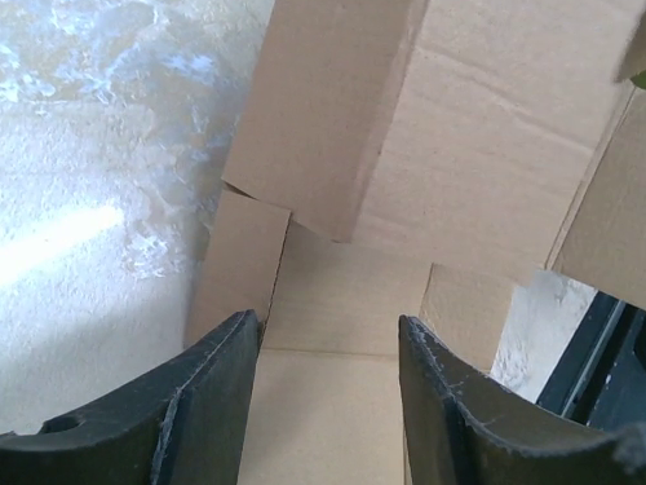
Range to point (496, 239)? 16.7 cm
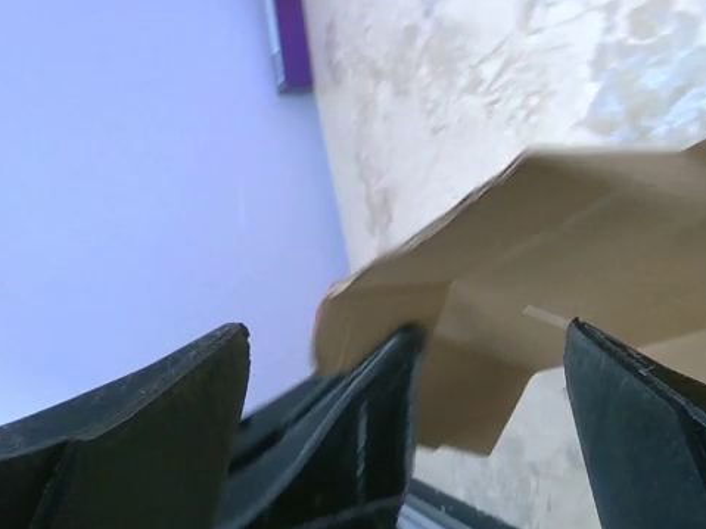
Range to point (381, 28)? 54.4 cm
